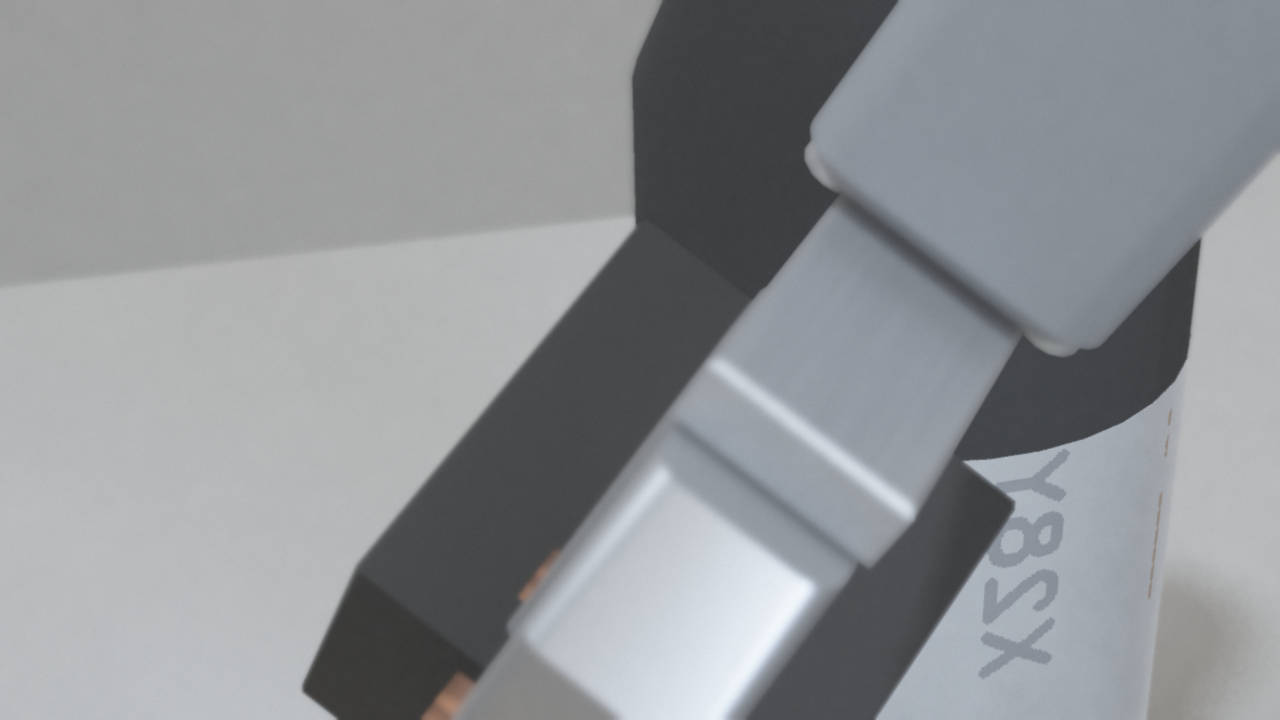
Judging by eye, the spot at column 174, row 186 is 278.5 cm from the camera.
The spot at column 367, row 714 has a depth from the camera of 21.4 cm.
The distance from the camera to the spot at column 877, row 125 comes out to 14.8 cm.
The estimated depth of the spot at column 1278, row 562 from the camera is 52.1 cm.
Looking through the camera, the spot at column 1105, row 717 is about 31.9 cm away.
